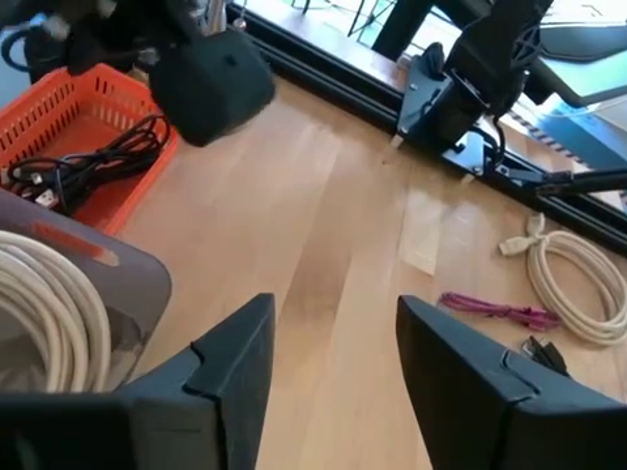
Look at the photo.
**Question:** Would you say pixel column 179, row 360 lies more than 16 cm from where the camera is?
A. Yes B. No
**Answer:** B. No

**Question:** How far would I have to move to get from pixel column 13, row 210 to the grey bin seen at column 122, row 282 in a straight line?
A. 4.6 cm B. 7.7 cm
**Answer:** B. 7.7 cm

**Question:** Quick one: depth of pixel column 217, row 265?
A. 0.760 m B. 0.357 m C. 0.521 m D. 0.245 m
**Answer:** B. 0.357 m

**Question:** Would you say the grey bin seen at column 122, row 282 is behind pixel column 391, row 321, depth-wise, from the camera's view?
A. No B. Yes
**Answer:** A. No

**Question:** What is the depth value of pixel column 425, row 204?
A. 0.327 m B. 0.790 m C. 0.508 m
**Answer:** C. 0.508 m

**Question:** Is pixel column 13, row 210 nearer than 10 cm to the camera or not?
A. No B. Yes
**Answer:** A. No

